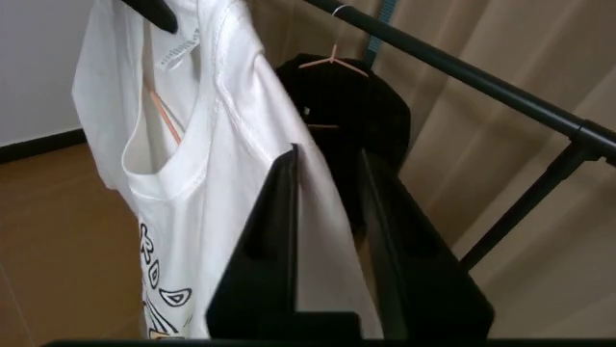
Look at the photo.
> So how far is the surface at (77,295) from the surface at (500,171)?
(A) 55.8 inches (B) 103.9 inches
(A)
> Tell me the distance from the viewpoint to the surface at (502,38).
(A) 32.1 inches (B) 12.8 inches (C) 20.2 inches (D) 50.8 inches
(C)
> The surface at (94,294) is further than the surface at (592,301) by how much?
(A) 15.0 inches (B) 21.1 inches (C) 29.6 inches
(B)
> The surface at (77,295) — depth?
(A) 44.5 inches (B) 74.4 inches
(A)
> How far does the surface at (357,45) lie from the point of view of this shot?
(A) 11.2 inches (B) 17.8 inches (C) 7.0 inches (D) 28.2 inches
(D)
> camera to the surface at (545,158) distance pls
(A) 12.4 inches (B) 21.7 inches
(B)
